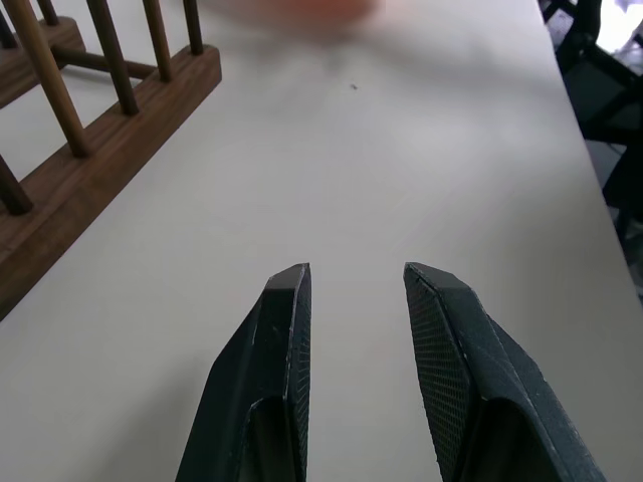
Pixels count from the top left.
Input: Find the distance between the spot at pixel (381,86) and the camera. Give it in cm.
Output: 27.7 cm
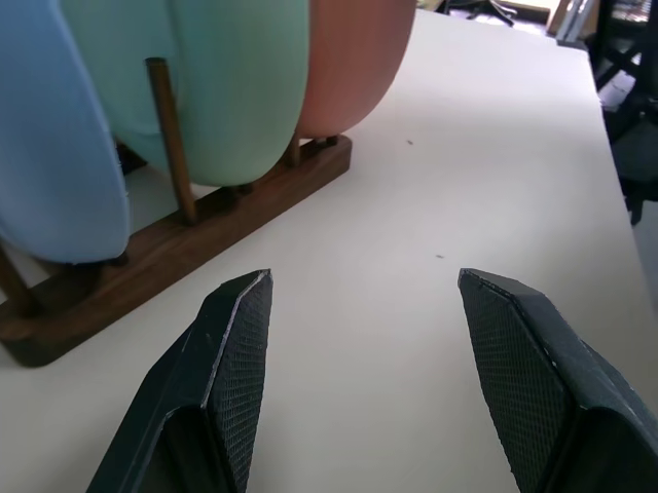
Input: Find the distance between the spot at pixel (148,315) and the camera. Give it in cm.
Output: 18.2 cm
